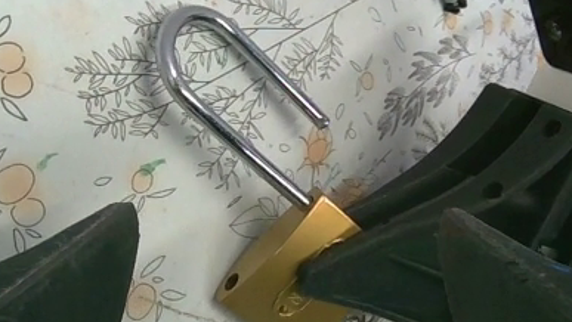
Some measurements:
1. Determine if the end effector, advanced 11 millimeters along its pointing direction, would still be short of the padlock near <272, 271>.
yes
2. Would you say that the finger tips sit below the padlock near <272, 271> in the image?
No.
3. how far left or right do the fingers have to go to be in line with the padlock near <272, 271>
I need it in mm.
My estimate is 6 millimeters left.
